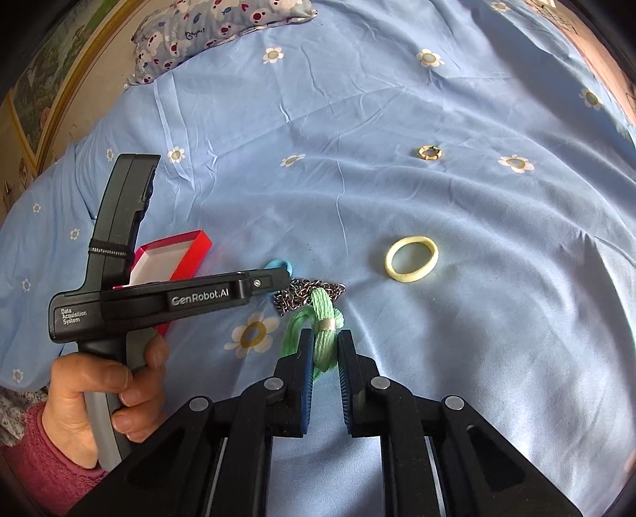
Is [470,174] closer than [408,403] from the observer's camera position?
No

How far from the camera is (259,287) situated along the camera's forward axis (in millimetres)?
176

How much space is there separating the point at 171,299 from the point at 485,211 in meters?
0.220

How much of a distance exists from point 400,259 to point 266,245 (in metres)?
0.146

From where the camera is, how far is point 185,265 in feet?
0.889

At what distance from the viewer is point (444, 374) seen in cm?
11.0

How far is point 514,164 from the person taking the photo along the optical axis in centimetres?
19.0

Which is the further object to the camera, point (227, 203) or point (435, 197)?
point (227, 203)

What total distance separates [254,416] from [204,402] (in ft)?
0.063

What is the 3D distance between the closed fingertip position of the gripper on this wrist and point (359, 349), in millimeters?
26

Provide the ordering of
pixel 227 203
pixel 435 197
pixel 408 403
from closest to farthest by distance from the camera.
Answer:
pixel 408 403, pixel 435 197, pixel 227 203

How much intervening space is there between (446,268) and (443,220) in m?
0.044

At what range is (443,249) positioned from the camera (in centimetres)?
16.0

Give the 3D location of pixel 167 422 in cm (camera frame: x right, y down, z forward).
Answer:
(-4.9, 4.7, 5.5)

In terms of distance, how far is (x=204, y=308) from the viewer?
0.114 meters

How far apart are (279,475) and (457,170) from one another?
29.9cm

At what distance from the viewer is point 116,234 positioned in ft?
0.302

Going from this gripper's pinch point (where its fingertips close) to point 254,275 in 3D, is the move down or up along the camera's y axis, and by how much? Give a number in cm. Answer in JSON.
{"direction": "up", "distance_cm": 3.5}

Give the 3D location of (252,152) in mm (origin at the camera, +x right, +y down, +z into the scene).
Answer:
(-143, -246, 442)

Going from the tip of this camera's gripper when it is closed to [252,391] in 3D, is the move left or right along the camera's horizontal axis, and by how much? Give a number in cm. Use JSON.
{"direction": "left", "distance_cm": 2.5}

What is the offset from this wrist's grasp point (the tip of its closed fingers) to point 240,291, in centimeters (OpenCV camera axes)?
(-4.7, -2.6, 0.0)

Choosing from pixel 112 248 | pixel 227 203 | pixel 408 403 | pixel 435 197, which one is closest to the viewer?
pixel 408 403

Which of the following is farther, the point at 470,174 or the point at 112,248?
the point at 470,174

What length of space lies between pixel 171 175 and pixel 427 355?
2.085ft

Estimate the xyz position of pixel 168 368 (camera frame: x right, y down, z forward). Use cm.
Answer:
(-14.9, 9.2, 18.9)

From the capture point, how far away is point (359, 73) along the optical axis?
0.343 m

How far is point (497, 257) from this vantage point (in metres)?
0.136
